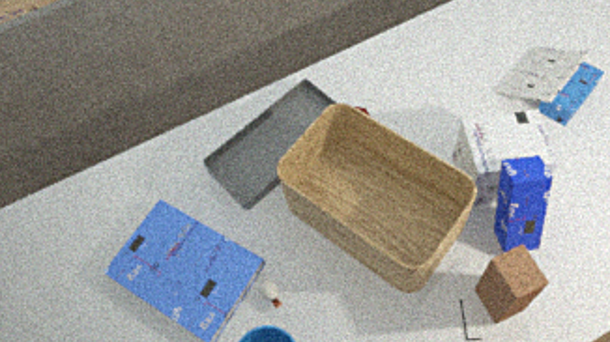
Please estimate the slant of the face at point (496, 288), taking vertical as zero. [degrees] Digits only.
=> 0
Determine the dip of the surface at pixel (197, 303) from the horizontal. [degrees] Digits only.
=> 0
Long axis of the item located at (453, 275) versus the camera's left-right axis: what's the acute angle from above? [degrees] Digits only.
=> 44
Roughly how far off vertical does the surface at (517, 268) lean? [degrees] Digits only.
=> 90
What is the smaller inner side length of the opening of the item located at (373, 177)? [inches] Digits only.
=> 6.1
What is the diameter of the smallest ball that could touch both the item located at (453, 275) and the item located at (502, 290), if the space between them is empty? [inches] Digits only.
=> 1.0
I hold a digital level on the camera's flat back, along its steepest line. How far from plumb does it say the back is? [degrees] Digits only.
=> 62
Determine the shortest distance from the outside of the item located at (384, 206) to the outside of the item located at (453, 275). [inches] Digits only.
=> 0.5
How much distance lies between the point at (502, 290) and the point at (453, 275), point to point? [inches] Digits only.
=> 4.7
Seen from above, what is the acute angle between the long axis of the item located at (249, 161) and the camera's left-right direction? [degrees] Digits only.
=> 43
